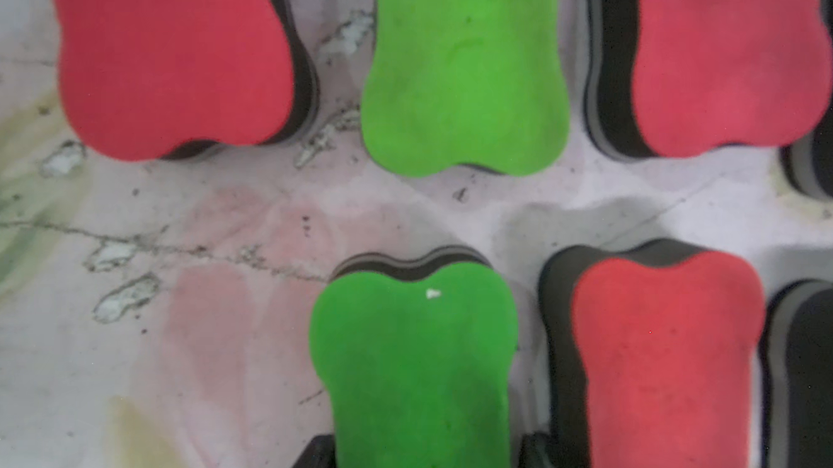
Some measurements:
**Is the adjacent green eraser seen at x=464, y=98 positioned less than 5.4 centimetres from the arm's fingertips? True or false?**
False

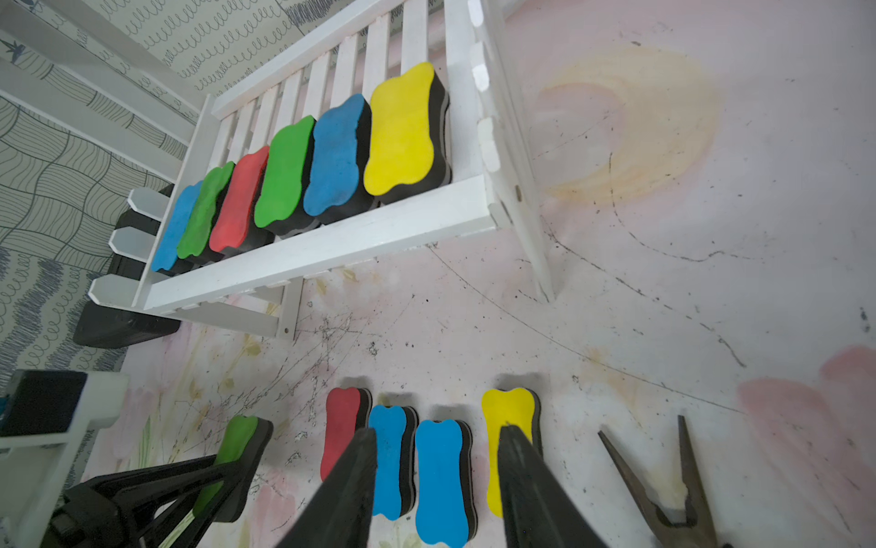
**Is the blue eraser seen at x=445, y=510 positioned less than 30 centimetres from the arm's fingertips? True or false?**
True

